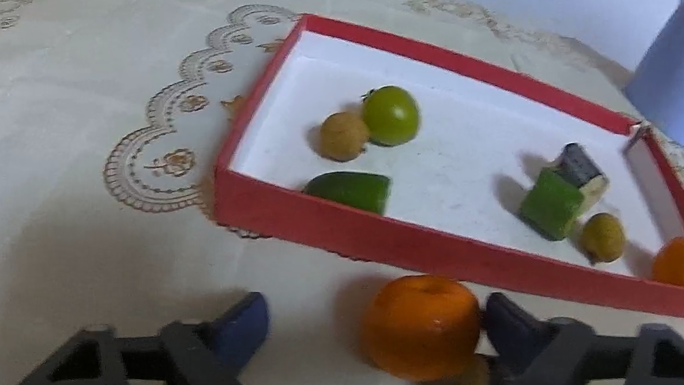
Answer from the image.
Q: Suppose the image is mirrored so that its top and bottom trade places. Is the patterned cloth near (89,73) then on the left or right side?
A: Left
Q: If the items were numbered upward starting from the bottom of the picture, which of the green fruit near (390,114) or the small orange near (419,330) gets the larger number?
A: The green fruit
